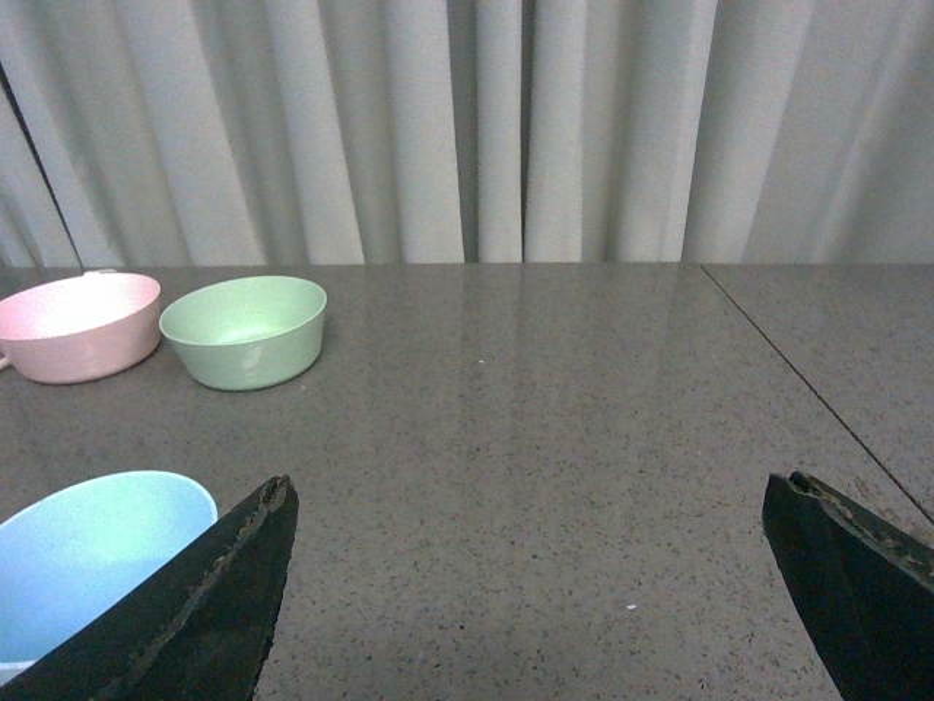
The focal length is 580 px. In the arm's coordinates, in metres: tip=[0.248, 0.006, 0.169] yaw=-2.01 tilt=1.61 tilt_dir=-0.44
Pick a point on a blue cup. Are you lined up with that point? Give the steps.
Blue cup: pixel (76, 551)
Spot straight below the gripper: below the picture
Gap right in the picture ≈ -0.156 m
Gap up in the picture ≈ 0.077 m
Picture right, in the arm's axes = (cos(yaw), sin(yaw)) = (cos(-2.01), sin(-2.01)) = (-0.425, -0.905)
Picture up, in the arm's axes = (-sin(yaw), cos(yaw)) = (0.905, -0.425)
Move = gap right · picture right + gap up · picture up = -0.156 · (-0.425, -0.905) + 0.077 · (0.905, -0.425) = (0.136, 0.108) m
Target = tip + move = (0.248, 0.006) + (0.136, 0.108) = (0.384, 0.114) m
Distance to move = √(0.136² + 0.108²) = 0.174 m
Lined up (within 0.02 m)? 0.174 ≥ 0.02, so no
